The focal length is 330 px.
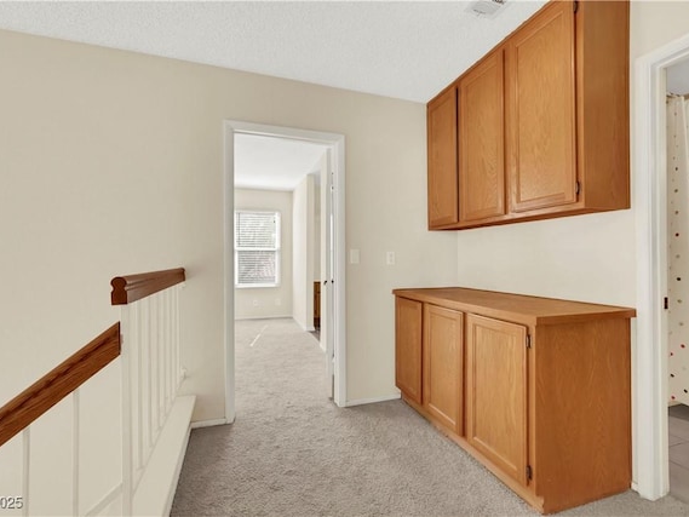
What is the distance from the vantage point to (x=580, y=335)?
157cm

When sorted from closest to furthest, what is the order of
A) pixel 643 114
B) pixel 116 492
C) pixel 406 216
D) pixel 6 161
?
pixel 116 492
pixel 643 114
pixel 6 161
pixel 406 216

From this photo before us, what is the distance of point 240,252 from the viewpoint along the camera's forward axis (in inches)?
247

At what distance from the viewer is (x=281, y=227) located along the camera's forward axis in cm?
660

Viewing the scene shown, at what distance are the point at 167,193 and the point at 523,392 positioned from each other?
2.42 metres

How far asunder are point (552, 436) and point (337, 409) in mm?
1518

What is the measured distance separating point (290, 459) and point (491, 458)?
1.13 meters

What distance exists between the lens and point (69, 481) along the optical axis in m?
2.00

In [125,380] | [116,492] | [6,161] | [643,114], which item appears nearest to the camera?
[125,380]

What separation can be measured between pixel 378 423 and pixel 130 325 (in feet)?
5.98

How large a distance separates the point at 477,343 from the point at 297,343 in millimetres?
3176

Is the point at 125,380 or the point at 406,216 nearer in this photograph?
the point at 125,380

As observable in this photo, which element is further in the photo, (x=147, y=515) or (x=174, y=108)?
(x=174, y=108)

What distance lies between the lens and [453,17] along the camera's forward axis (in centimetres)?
186

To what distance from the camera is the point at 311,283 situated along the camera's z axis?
5436mm

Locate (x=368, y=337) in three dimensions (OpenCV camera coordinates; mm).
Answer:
(198, 657, 2731)

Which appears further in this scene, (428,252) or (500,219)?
(428,252)

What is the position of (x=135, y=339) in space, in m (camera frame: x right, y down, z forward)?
(-1.02, 0.39, 1.58)

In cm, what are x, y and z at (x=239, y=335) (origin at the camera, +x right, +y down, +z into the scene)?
(-163, 119, 500)

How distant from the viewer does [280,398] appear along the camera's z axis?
2.77 m

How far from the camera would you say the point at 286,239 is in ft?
21.9

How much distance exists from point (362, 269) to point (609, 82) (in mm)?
1858

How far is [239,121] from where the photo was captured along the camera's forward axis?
2.38 meters
